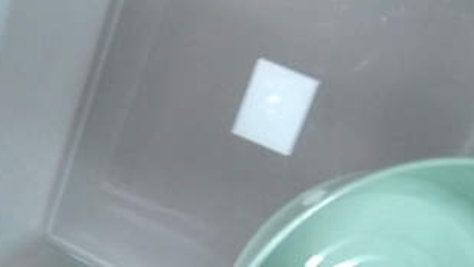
**Question:** With the camera turning rightward, would whatever is at the centre of the current view leave the shot later or earlier than the bin seen at (46, 127)?
**Answer:** later

**Question:** Hooking the bin seen at (46, 127) and towing it leftward across the picture would take it which way, away from the centre or toward the centre?
**Answer:** away from the centre

